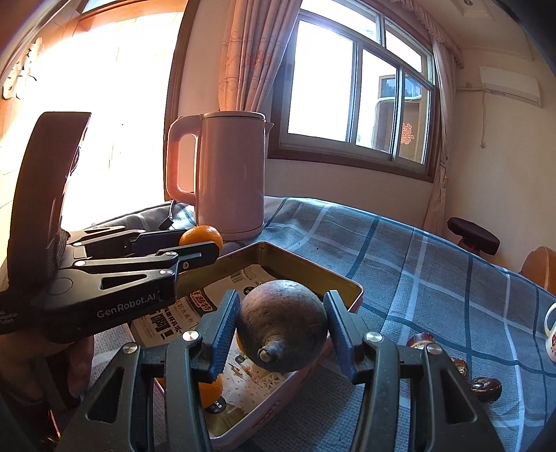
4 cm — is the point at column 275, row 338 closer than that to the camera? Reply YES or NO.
NO
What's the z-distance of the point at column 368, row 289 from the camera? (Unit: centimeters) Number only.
27.5
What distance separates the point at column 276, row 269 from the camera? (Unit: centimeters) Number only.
28.1
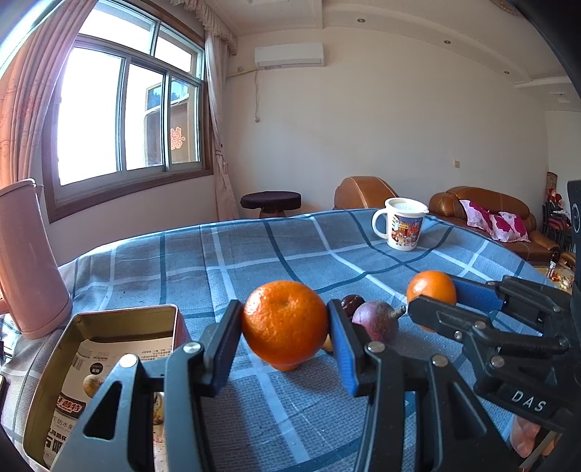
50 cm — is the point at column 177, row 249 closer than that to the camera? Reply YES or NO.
YES
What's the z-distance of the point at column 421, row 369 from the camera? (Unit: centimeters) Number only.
6.2
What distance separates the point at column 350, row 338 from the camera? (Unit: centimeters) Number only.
8.2
